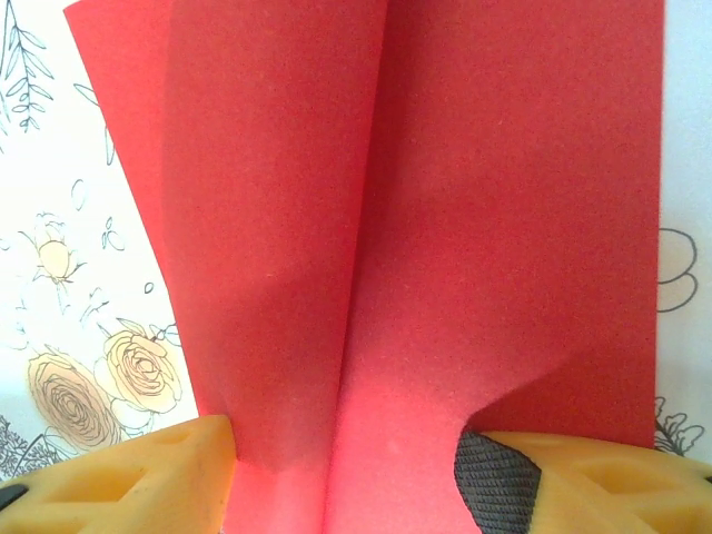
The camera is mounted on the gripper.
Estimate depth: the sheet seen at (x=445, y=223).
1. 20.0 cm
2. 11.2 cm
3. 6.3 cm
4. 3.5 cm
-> 3. 6.3 cm
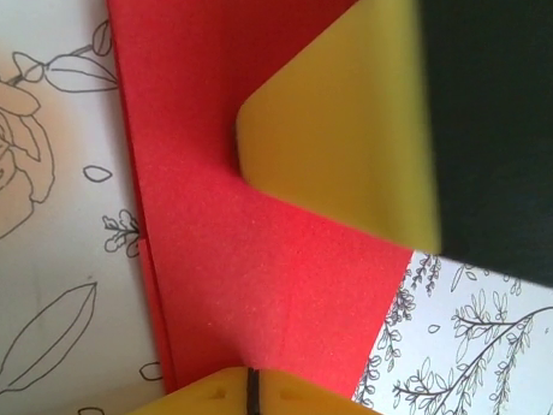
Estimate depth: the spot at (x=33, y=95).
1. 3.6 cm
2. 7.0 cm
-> 2. 7.0 cm
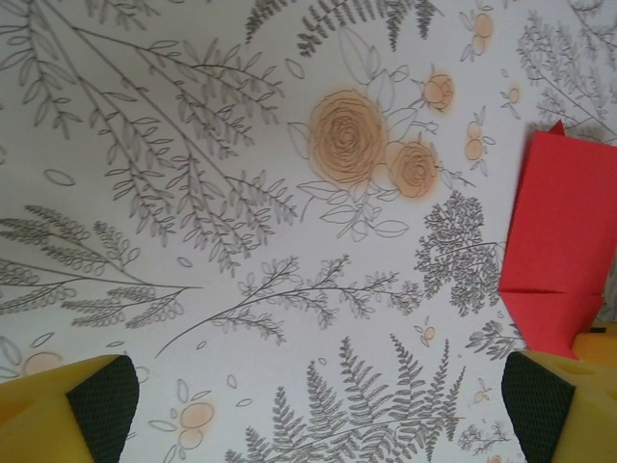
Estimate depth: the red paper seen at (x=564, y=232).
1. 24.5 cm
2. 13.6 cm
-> 1. 24.5 cm
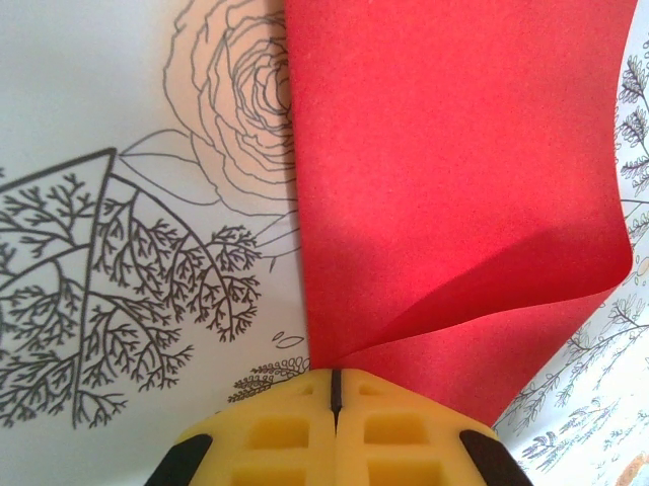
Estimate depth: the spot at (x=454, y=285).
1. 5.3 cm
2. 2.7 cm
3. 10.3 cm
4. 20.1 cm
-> 3. 10.3 cm
